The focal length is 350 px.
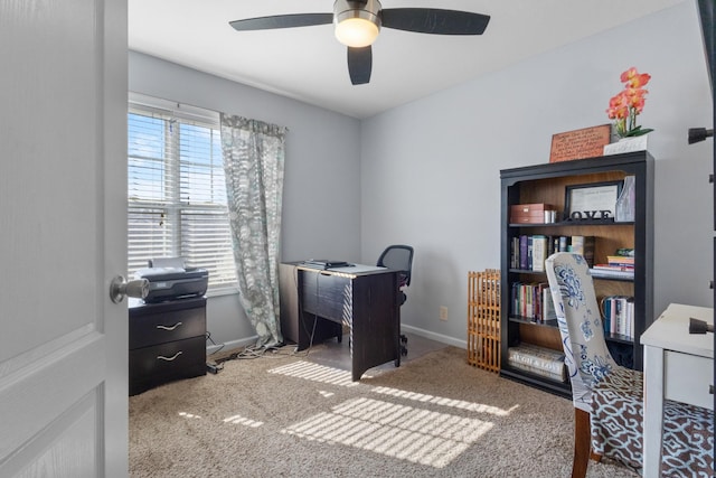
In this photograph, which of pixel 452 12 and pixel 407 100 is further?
pixel 407 100

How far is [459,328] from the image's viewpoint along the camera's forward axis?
11.0 feet

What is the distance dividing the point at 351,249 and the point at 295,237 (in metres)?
0.82

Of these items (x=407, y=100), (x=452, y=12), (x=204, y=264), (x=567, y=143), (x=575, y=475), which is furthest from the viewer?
(x=407, y=100)

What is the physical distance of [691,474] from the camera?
1120mm

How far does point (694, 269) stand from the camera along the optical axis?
2.11m

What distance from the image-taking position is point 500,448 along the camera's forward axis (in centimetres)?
179

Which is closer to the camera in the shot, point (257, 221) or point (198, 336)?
point (198, 336)

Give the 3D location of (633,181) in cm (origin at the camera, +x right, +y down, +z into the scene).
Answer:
(165, -34, 211)

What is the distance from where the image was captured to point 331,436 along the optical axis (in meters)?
1.91

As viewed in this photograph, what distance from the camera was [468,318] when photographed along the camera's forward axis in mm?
2959

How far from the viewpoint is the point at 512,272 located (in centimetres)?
273

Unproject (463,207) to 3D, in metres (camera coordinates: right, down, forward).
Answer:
(0.99, -0.29, 3.32)

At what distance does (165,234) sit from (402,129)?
257 cm

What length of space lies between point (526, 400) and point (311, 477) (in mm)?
1492

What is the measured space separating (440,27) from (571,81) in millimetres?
1364

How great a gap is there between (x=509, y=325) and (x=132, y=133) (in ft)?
10.8

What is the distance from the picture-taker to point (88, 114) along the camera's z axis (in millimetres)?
681

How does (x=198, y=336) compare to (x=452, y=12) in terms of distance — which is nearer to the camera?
(x=452, y=12)

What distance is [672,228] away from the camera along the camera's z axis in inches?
85.8

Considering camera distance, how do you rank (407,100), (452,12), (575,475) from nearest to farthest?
1. (575,475)
2. (452,12)
3. (407,100)

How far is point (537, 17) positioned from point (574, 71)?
578 millimetres

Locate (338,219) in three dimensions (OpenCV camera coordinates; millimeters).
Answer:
(-230, -223, 4137)
